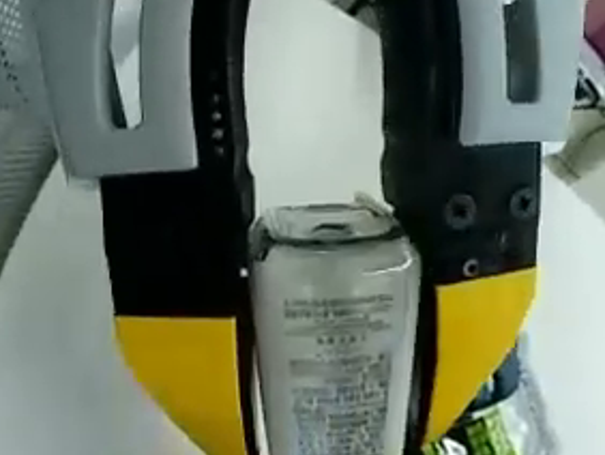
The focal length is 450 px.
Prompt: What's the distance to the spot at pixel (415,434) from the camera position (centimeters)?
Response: around 9.3 cm

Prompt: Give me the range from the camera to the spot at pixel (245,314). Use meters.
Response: around 0.074 m

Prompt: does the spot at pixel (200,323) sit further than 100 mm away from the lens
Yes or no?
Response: no

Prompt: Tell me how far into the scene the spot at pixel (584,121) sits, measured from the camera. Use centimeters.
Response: around 282.0 cm

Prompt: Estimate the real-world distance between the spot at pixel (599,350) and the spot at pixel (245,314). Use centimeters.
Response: around 44.4 cm

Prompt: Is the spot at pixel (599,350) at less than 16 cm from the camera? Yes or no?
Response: no

